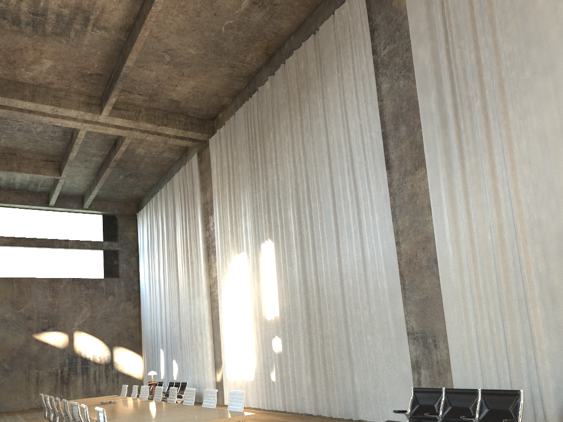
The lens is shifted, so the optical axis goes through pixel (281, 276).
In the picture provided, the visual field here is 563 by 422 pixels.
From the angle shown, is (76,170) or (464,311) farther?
(76,170)

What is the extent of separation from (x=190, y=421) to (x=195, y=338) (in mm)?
10869

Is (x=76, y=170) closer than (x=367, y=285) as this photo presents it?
No

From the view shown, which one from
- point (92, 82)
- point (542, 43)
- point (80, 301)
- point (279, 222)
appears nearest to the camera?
point (542, 43)

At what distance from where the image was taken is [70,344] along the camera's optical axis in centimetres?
2141

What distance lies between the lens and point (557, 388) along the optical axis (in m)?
6.31

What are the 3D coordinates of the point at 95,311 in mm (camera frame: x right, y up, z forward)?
(-8534, -1635, 22221)

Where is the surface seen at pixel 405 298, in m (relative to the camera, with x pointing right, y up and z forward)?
(2.25, -0.41, 8.78)

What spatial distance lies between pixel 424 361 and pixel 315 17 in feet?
27.1

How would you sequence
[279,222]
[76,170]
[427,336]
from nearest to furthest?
[427,336], [279,222], [76,170]

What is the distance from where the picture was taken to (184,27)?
11538 mm

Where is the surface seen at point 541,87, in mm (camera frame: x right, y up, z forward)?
(3505, 2549, 6505)

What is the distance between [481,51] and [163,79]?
9.15 meters

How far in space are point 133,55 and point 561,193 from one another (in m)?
9.88

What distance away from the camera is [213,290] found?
16.0m

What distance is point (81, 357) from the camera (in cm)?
2157

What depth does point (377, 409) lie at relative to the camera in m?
9.11

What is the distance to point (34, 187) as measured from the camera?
68.0 feet

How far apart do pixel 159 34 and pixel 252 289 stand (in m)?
6.81

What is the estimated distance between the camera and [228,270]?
14645 mm

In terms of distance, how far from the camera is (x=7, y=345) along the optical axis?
20.1 metres

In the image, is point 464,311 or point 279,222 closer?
point 464,311

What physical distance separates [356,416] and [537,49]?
6.88 m
